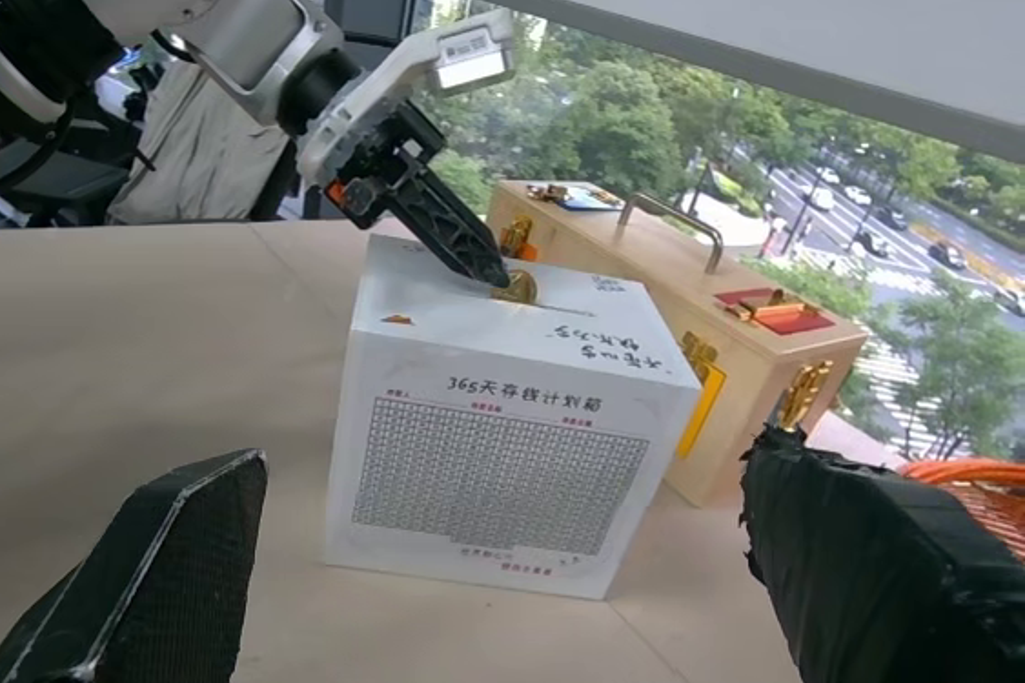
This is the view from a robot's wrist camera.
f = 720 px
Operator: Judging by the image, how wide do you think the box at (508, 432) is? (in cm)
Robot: I'd put it at 16.3 centimeters.
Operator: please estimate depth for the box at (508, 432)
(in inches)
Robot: Close to 13.7 inches.
